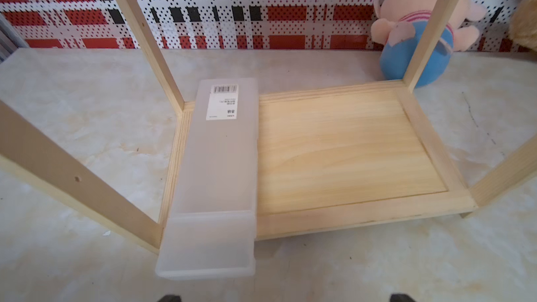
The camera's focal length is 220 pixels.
(1) How wide should I open the fingers to get around the white barcode label at (223, 93) in m?
Solution: 0.032 m
(2) Need depth of the white barcode label at (223, 93) from the camera. In m, please.
Solution: 0.256 m
